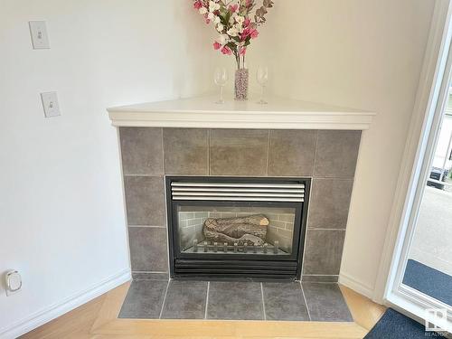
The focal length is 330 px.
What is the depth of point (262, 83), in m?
1.929
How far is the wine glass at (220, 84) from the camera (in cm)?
192.7
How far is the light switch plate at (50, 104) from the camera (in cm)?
155.2
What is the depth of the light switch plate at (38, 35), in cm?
144.8
